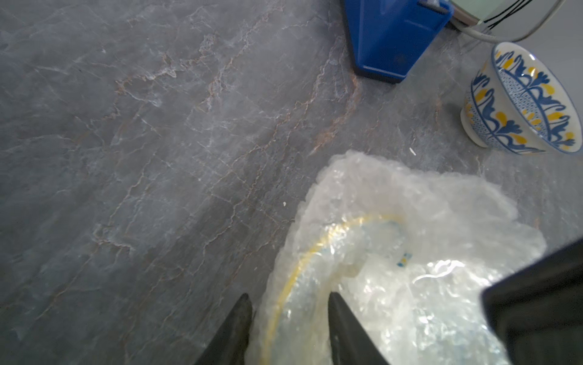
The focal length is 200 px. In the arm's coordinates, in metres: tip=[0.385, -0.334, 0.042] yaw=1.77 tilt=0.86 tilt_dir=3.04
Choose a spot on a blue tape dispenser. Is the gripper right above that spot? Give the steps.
Blue tape dispenser: at (394, 41)
Spot straight below the gripper: (273, 291)
Error right in the picture ≈ 0.091 m
Error up in the picture ≈ 0.181 m
Picture right, in the arm's axes = (cos(yaw), sin(yaw)) = (cos(1.77), sin(1.77)) = (-0.198, 0.980)
Picture up, in the arm's axes = (-sin(yaw), cos(yaw)) = (-0.980, -0.198)
Move = error right × picture right + error up × picture up = 0.091 × (-0.198, 0.980) + 0.181 × (-0.980, -0.198) = (-0.195, 0.053) m
Target = tip + move = (0.385, -0.334) + (-0.195, 0.053) = (0.190, -0.281) m
Length of the move = √((-0.195)² + 0.053²) = 0.202 m
Lined up (within 0.02 m)? 0.202 ≥ 0.02, so no
